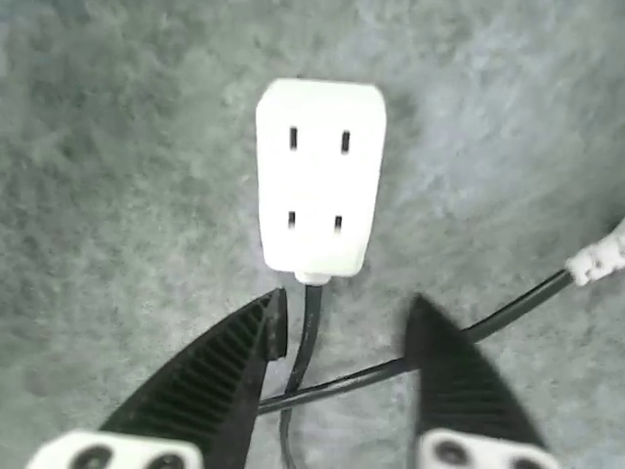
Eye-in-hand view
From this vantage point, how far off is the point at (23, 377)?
approximately 17.2 centimeters

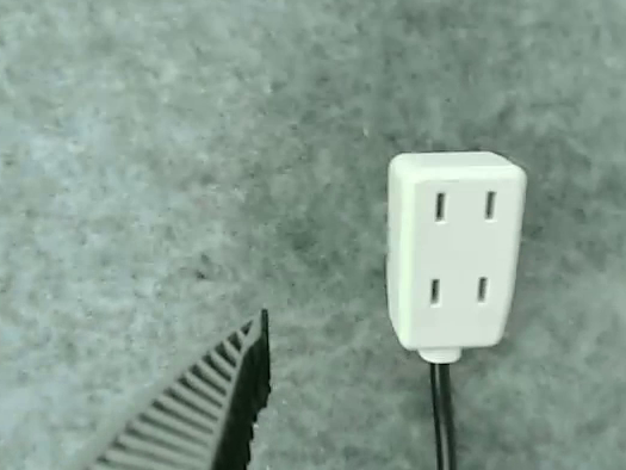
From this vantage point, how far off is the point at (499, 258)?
approximately 12.1 centimeters

